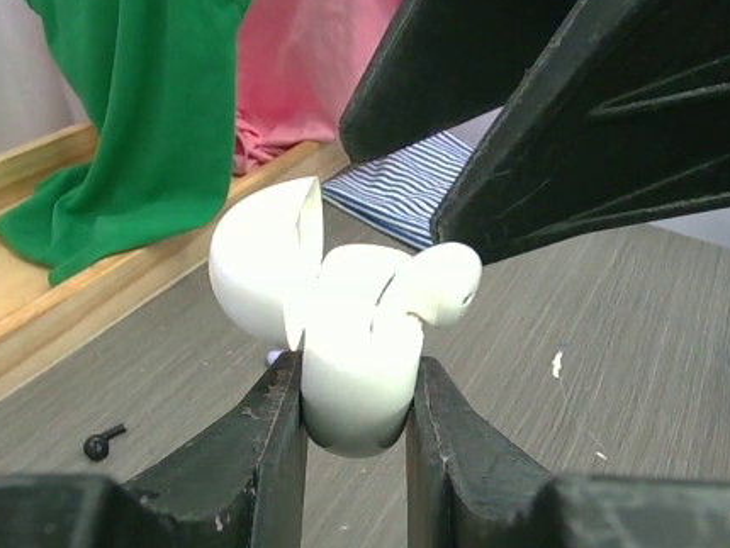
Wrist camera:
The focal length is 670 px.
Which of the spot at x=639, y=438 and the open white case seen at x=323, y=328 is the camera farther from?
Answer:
spot at x=639, y=438
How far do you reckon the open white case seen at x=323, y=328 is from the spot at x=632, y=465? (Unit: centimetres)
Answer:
40.2
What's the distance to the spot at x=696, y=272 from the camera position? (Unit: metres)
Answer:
0.650
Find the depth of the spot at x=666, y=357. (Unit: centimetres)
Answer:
54.2
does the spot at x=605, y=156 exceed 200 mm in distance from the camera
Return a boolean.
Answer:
false
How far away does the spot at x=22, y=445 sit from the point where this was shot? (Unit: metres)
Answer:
0.427
